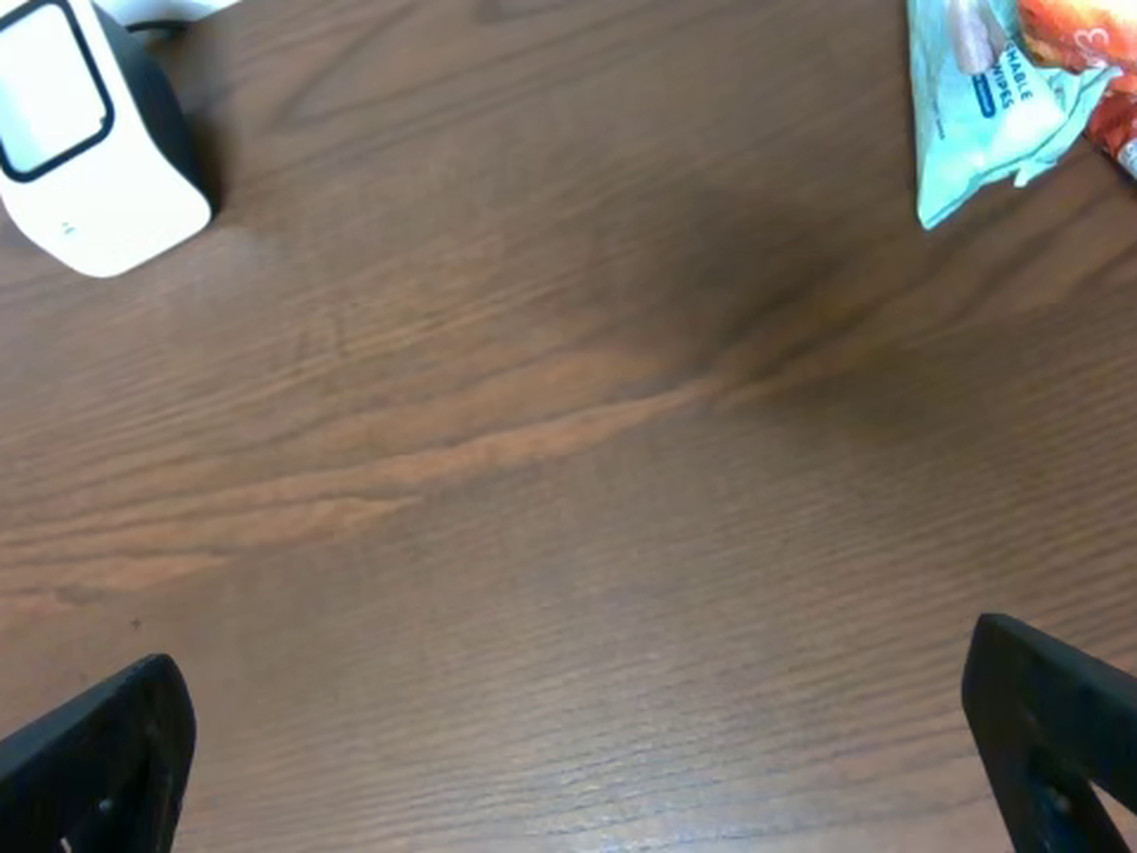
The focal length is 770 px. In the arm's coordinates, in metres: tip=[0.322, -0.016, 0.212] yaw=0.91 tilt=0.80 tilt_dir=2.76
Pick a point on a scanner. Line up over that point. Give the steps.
Scanner: at (60, 143)
Going straight down, the gripper lands at: (712, 694)
Error right in the picture ≈ -0.299 m
Error up in the picture ≈ 0.255 m
Picture right, in the arm's axes = (cos(yaw), sin(yaw)) = (cos(0.91), sin(0.91)) = (0.614, 0.790)
Picture up, in the arm's axes = (-sin(yaw), cos(yaw)) = (-0.790, 0.614)
Move = error right × picture right + error up × picture up = -0.299 × (0.614, 0.790) + 0.255 × (-0.790, 0.614) = (-0.385, -0.080) m
Target = tip + move = (0.322, -0.016) + (-0.385, -0.080) = (-0.063, -0.096) m
Length of the move = √((-0.385)² + (-0.080)²) = 0.393 m
Lined up to begin with (within 0.02 m)? 0.393 ≥ 0.02, so no
